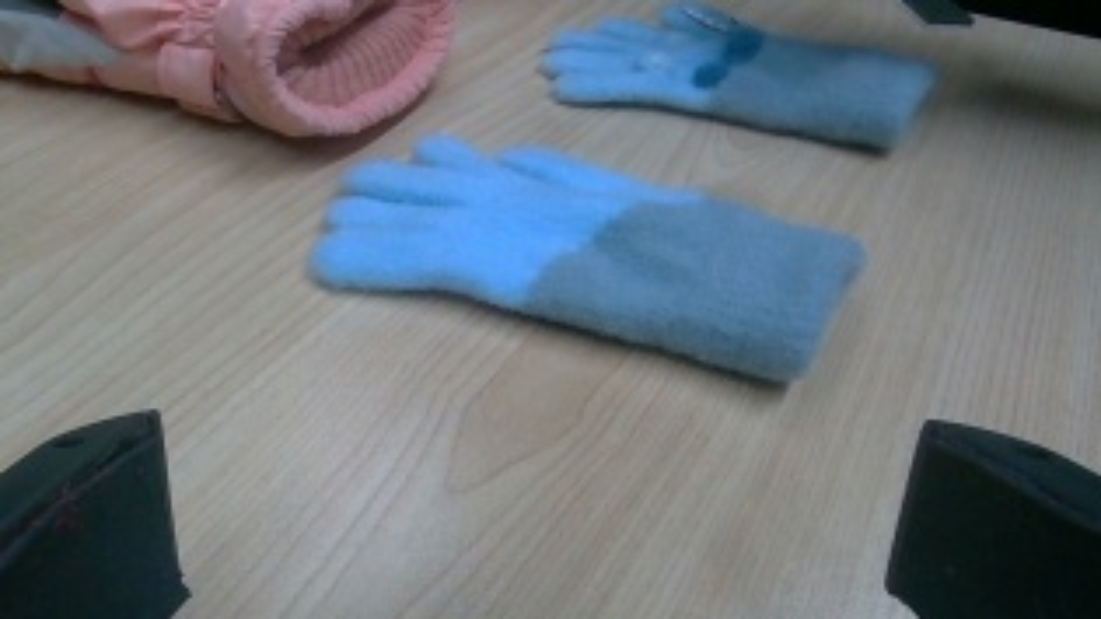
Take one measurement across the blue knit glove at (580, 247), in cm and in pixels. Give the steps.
True size ≈ 13.3 cm
Endpoints: (339, 197), (838, 302)
Apparent size = √((838 − 339)² + (302 − 197)²) = 510 px
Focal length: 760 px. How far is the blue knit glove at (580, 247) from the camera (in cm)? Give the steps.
Distance from the camera = focal length × true size ÷ apparent size = 760 × 13.3 ÷ 510 = 19.8 cm
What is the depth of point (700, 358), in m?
0.18
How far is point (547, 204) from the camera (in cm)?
20.6
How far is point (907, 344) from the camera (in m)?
0.19
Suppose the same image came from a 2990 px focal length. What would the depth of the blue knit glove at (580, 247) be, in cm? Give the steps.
Distance from the camera = focal length × true size ÷ apparent size = 2990 × 13.3 ÷ 510 = 78.0 cm
